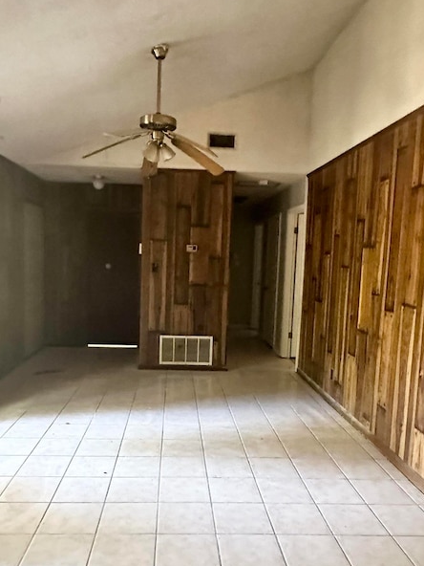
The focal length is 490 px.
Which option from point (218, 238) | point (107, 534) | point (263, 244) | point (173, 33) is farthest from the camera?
point (263, 244)

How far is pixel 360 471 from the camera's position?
10.4 feet

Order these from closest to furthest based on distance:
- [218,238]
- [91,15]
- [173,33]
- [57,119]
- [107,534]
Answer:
[107,534]
[91,15]
[173,33]
[57,119]
[218,238]

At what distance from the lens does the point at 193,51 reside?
3937mm

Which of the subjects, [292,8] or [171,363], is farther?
[171,363]

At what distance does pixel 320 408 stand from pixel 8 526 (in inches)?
115

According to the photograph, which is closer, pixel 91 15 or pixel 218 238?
pixel 91 15

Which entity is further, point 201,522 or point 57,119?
point 57,119

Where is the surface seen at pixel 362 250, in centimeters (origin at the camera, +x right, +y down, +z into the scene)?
(122, -26, 405)

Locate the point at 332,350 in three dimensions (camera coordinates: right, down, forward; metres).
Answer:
(1.14, 0.64, 4.65)

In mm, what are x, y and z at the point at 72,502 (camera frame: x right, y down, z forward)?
(-768, 1203, 2628)

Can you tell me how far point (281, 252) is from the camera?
23.0 ft

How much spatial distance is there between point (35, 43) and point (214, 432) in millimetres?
2923

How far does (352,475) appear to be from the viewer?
3.11 meters

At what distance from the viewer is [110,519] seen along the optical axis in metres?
2.47

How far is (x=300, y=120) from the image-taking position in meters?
5.65

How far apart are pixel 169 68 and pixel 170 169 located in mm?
1546

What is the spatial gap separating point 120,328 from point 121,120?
10.7 feet

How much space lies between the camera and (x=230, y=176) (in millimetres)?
5644

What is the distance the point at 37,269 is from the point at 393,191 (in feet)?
16.3

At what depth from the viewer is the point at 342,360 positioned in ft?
14.4

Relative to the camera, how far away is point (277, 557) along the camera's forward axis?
7.26 feet

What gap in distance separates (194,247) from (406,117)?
282 centimetres
